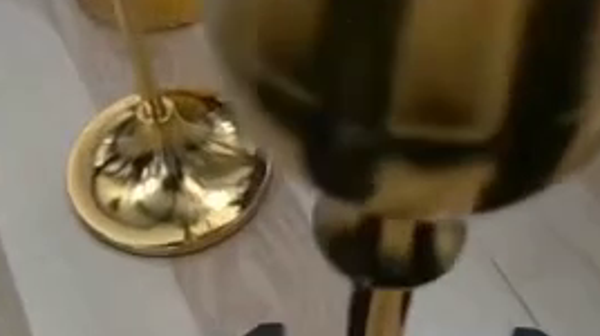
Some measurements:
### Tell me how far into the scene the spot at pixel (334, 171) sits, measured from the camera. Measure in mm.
69

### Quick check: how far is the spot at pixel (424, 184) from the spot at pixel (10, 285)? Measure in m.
0.187

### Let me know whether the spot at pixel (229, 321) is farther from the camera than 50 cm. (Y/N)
N.

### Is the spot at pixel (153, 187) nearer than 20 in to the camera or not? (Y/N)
Y.

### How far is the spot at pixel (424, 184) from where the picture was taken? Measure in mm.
67

